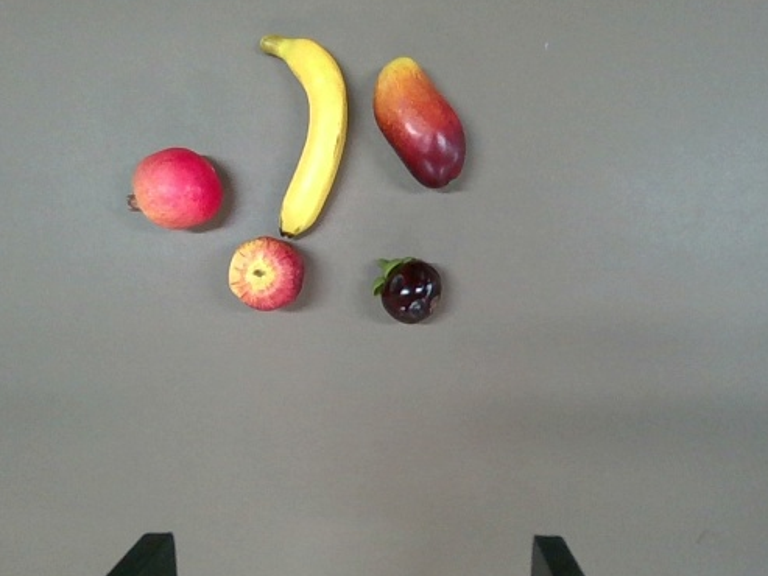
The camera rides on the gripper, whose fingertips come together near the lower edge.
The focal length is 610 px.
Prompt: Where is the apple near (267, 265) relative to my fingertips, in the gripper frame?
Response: Left by 10.4 centimetres, up by 9.4 centimetres and forward by 39.9 centimetres

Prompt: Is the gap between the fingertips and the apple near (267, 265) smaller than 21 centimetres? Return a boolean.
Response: False

